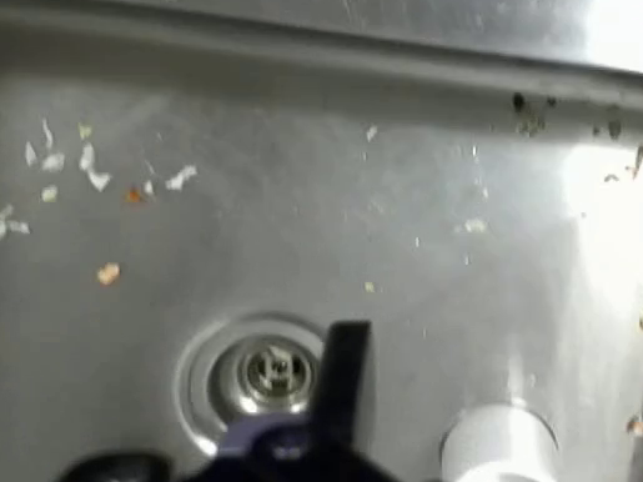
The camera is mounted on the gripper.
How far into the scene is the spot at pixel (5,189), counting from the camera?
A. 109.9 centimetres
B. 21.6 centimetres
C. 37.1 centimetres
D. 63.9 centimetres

D. 63.9 centimetres

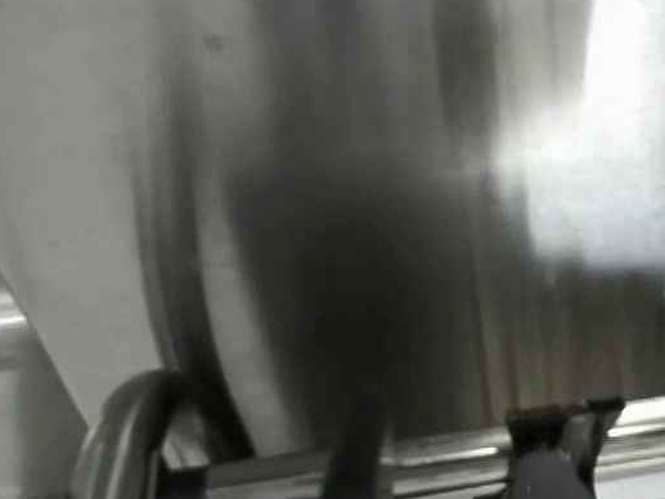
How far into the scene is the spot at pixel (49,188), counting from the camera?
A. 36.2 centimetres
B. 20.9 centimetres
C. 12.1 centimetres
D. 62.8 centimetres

B. 20.9 centimetres

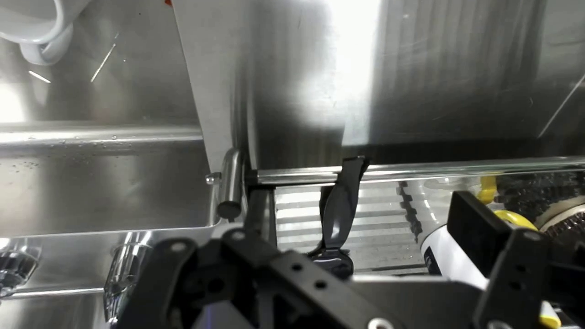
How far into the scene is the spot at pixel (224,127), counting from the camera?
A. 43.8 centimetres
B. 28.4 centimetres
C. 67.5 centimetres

B. 28.4 centimetres

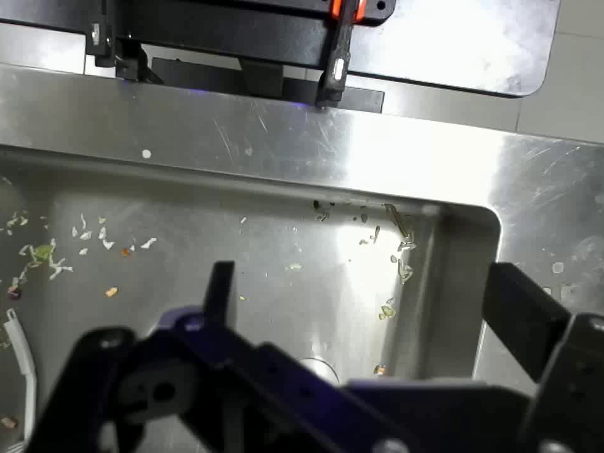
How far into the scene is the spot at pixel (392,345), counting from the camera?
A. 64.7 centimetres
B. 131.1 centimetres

A. 64.7 centimetres

